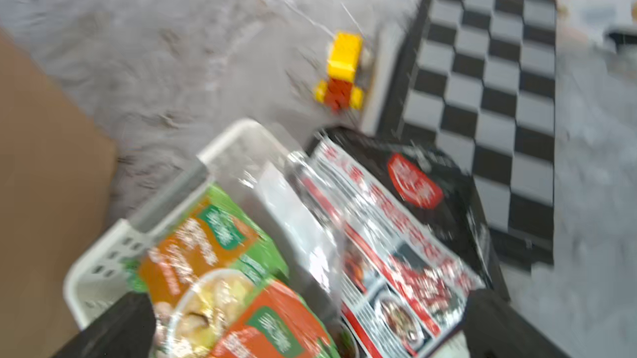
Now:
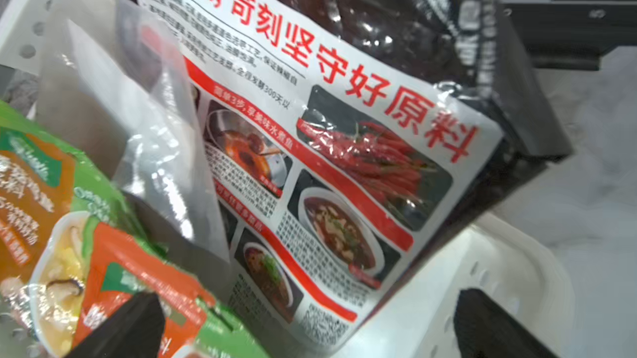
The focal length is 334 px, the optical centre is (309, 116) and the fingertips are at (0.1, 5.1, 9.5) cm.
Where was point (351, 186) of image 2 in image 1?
[411, 296]
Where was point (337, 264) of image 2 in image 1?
[394, 338]
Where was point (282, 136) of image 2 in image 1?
[377, 260]
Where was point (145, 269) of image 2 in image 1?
[295, 318]
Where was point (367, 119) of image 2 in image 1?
[427, 265]
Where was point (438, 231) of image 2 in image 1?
[453, 329]
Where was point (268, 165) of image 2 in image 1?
[363, 273]
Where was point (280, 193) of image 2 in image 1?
[365, 291]
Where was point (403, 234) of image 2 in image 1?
[436, 327]
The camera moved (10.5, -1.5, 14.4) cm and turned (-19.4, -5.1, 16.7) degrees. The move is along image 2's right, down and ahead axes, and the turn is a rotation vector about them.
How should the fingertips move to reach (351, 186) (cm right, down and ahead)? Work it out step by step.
Match in image 1: (411, 296)
Lens distortion: small
Corrected for the turn = (411, 296) rotated by (19.4, 5.1, -16.7) degrees = (462, 136)
Shift in x = 462 − 351 = 111 px
Pixels from centre = 462 − 309 = 153 px
Depth = (focal length × move right − pixels from centre × move ahead) / shift = (334 × 10.5 − 153 × 14.4) / 111 = (3507 − 2203.2) / 111 = 1303.8 / 111 = 11.7 cm
Right of the camera ≈ 1.5 cm
Down from the camera ≈ 2.3 cm
From the fingertips = (right, down, depth) − fingertips = (1.5, 2.3, 11.7) − (0.1, 5.1, 9.5) = (1.4, -2.8, 2.2) cm
Between the fingers? no
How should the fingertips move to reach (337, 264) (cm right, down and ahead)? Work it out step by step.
Match in image 1: (394, 338)
Lens distortion: small
Corrected for the turn = (394, 338) rotated by (19.4, 5.1, -16.7) degrees = (452, 173)
Shift in x = 452 − 337 = 115 px
Pixels from centre = 452 − 309 = 143 px
Depth = (focal length × move right − pixels from centre × move ahead) / shift = (334 × 10.5 − 143 × 14.4) / 115 = (3507 − 2059.2) / 115 = 1447.8 / 115 = 12.6 cm
Right of the camera ≈ 1.1 cm
Down from the camera ≈ 5.2 cm
From the fingertips = (right, down, depth) − fingertips = (1.1, 5.2, 12.6) − (0.1, 5.1, 9.5) = (1.0, 0.1, 3.1) cm
Between the fingers? no
